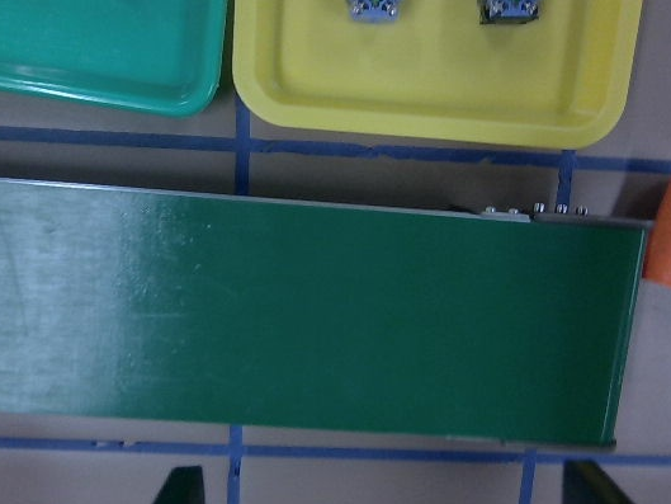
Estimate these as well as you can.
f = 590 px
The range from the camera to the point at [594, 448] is 15.5 inches.
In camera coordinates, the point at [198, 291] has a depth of 14.5 inches.
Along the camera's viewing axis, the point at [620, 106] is 15.5 inches out.
